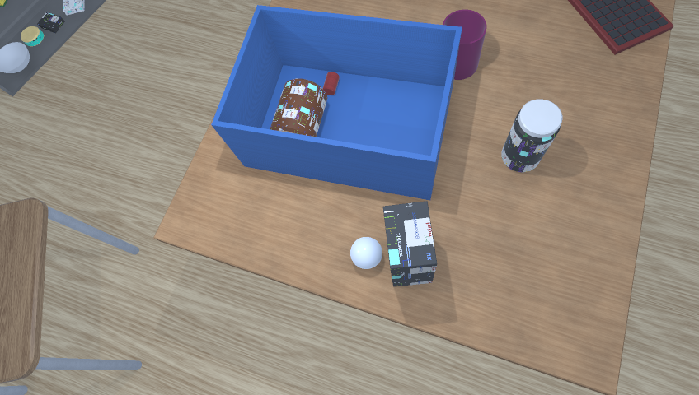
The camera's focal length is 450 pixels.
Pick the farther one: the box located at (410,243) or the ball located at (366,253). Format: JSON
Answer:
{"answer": "ball"}
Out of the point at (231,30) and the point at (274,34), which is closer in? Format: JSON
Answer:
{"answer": "point at (274,34)"}
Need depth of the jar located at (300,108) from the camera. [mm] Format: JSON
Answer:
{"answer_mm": 855}
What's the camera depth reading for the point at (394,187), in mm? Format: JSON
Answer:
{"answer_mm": 836}
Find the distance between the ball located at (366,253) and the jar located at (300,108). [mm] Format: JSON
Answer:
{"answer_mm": 300}
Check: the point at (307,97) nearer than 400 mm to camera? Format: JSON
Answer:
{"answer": false}
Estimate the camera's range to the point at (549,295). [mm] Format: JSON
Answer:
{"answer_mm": 770}
